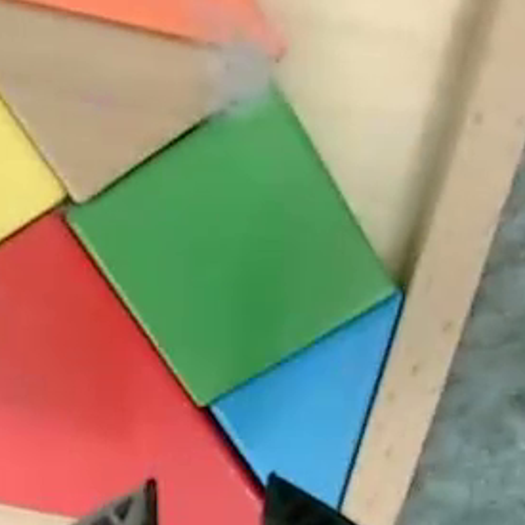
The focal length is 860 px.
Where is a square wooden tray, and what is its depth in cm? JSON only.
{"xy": [480, 233], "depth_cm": 12.4}
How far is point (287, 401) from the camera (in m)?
0.14
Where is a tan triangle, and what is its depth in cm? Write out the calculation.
Location: (81, 81)
Edge pixels: (64, 185), (97, 22)
Apparent size = √((97 - 64)² + (185 - 22)²) = 166 px
Physical size ≈ 2.1 cm
Depth = focal length · physical size / apparent size = 860 · 2.1 / 166 = 10.9 cm
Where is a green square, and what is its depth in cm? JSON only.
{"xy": [222, 241], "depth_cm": 12.4}
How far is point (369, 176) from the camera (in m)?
0.12
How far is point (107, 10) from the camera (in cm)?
10.7
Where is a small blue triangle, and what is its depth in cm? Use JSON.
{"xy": [308, 407], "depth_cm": 14.0}
